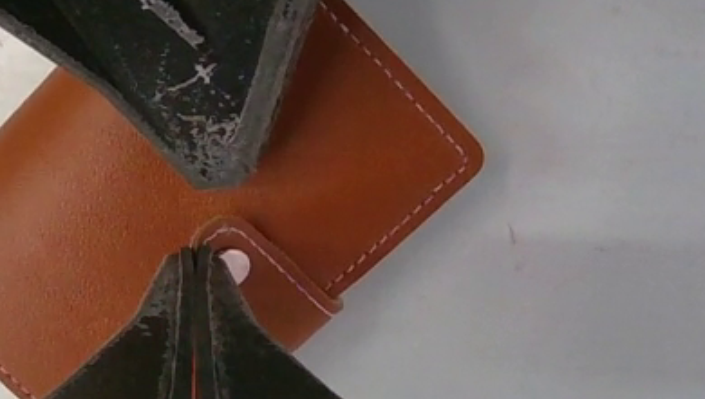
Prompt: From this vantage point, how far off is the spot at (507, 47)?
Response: Roughly 18.2 cm

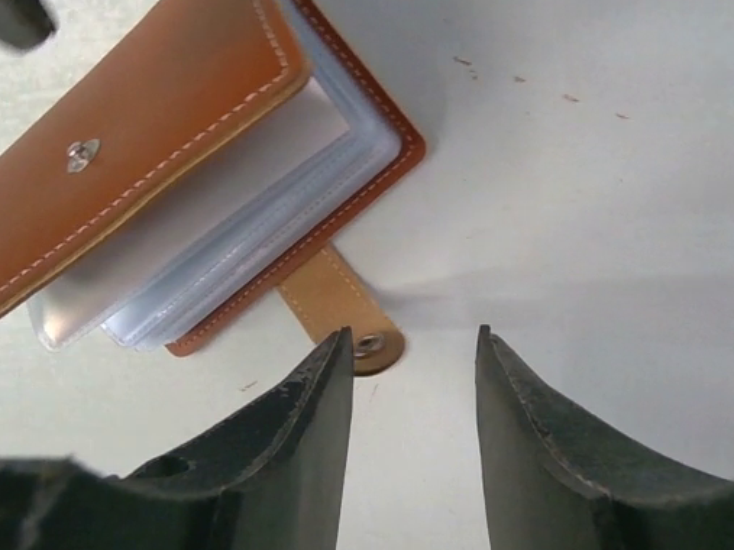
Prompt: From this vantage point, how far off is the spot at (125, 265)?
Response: Roughly 15.0 cm

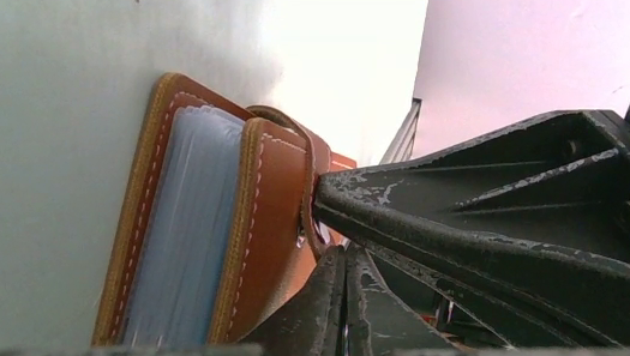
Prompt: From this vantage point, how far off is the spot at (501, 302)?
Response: Roughly 11.8 cm

